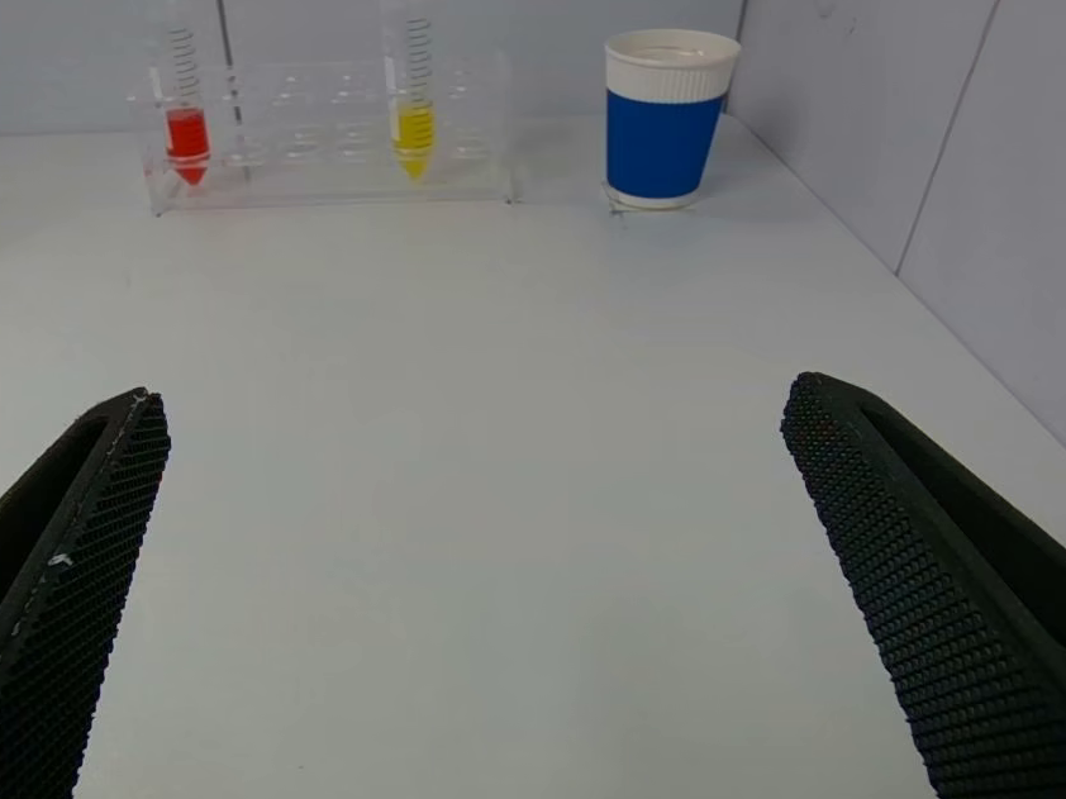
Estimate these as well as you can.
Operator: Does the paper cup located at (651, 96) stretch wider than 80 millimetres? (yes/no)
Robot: No
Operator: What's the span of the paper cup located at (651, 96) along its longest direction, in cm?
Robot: Probably 10.9 centimetres.
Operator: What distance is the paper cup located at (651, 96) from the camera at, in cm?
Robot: It's about 46.9 centimetres away.
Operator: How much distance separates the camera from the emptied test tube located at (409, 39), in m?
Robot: I'd say 0.482 metres.
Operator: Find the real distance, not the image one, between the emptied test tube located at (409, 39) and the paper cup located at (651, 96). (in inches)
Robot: Roughly 5.7 inches.
